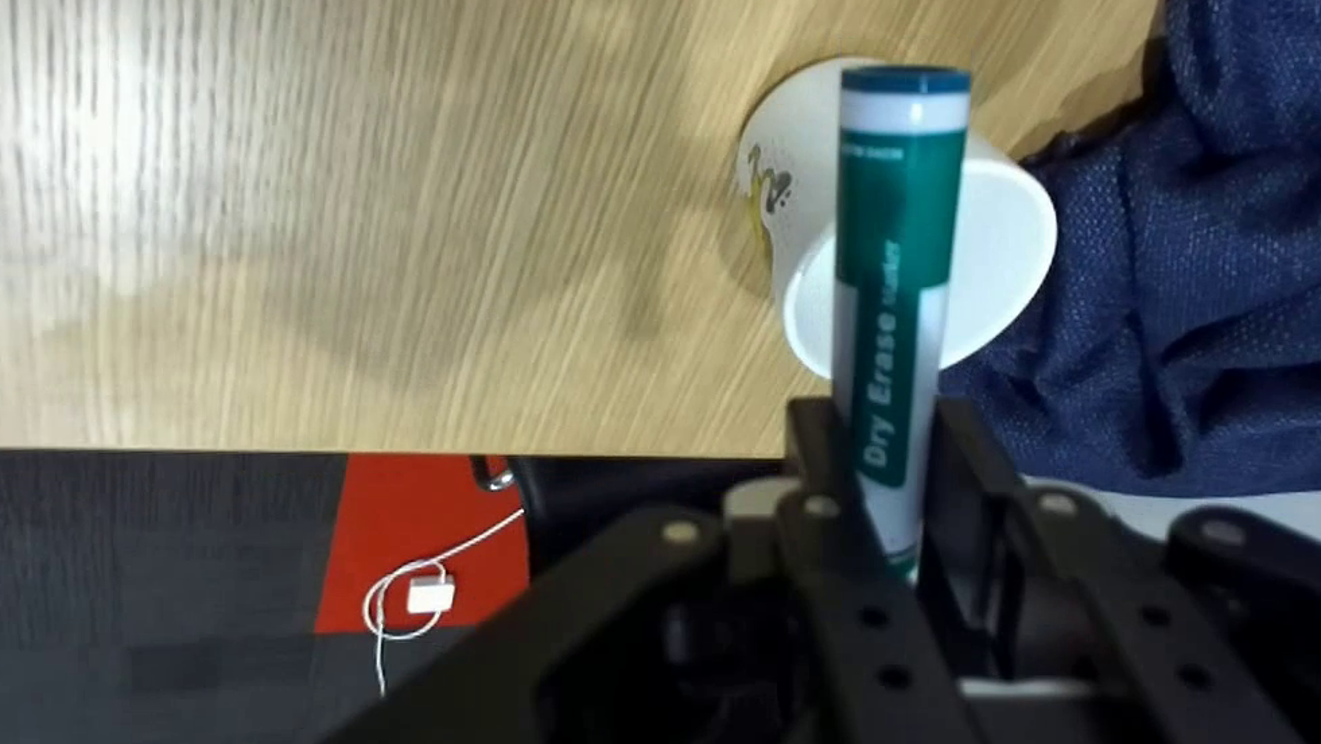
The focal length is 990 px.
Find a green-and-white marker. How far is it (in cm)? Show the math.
Location: (894, 299)
Edges: (836, 318), (946, 326)
Size in the image = √((946 - 836)² + (326 - 318)²) = 110 px
Real size ≈ 1.6 cm
Depth = focal length × real size / size in the image = 990 × 1.6 / 110 = 14.4 cm
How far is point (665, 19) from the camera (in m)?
0.32
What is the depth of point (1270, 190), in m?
0.37
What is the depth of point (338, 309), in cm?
36.6
